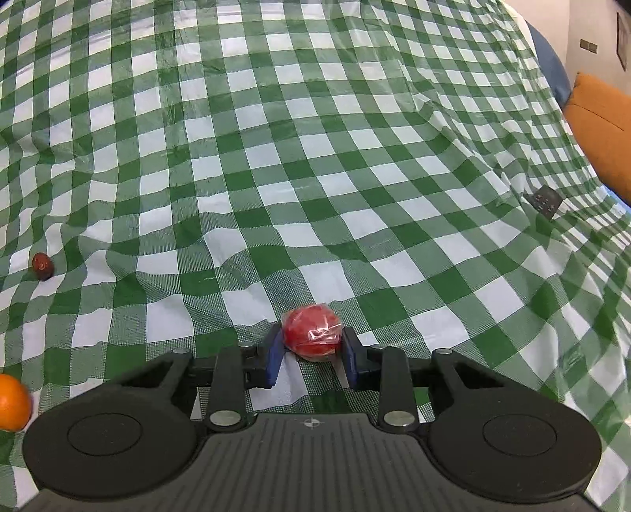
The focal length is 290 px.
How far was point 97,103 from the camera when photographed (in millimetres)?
244

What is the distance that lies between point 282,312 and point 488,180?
267mm

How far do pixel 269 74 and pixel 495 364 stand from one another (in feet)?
1.231

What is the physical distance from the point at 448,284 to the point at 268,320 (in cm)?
12.8

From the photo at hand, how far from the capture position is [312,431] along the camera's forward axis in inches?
2.10

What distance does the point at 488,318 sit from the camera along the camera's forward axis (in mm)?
174

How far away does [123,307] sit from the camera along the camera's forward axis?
0.548ft

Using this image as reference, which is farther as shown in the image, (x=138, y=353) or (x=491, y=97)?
(x=491, y=97)

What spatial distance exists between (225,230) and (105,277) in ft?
0.342

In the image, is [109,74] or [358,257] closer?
[358,257]

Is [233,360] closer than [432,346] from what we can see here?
Yes

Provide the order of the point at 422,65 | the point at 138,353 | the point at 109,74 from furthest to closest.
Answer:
1. the point at 422,65
2. the point at 109,74
3. the point at 138,353

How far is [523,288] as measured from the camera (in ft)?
0.612

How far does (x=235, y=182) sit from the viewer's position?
0.896 ft

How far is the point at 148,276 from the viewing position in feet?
0.616

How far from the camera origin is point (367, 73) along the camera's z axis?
341 millimetres

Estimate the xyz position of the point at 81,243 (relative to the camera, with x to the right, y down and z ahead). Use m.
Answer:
(-0.208, -0.017, 0.203)

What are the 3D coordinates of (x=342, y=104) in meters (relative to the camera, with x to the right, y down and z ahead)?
(0.036, -0.197, 0.328)

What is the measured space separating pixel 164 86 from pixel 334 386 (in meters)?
0.359

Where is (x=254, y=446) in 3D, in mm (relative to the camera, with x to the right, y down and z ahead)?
(-11, 35, 48)

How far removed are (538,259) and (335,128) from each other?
254 millimetres

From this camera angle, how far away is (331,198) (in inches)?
10.56

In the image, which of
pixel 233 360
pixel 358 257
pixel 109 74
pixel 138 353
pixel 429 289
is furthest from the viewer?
pixel 109 74
